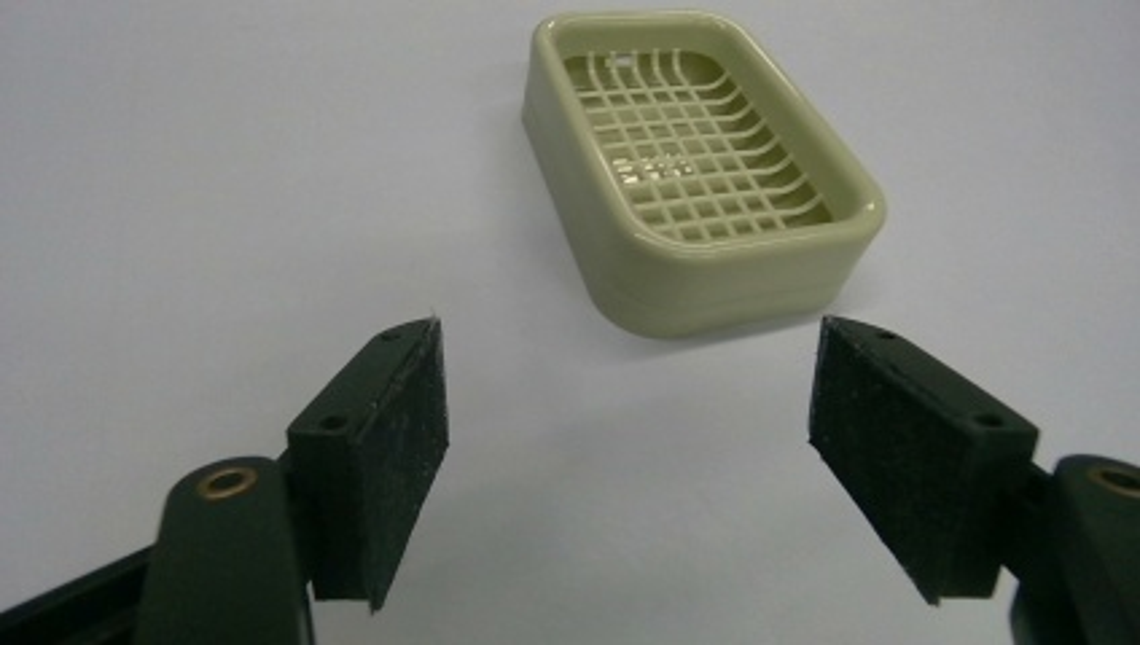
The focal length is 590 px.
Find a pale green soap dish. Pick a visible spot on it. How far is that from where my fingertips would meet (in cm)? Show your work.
Where the fingertips would meet: pixel (620, 361), depth: about 11.4 cm
Pale green soap dish: pixel (719, 197), depth: about 18.5 cm
Forward = object depth - fingertip depth = 18.5 - 11.4 = 7.1 cm
Right of the fingertips: about 3.8 cm
Down from the fingertips: about -4.7 cm
Straight-line distance = sqrt(forward^2 + right^2 + down^2) = sqrt(7.1^2 + 3.8^2 + (-4.7)^2) = 9.3 cm
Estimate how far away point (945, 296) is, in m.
0.195
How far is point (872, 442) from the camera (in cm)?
8.6
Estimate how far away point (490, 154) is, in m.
0.211
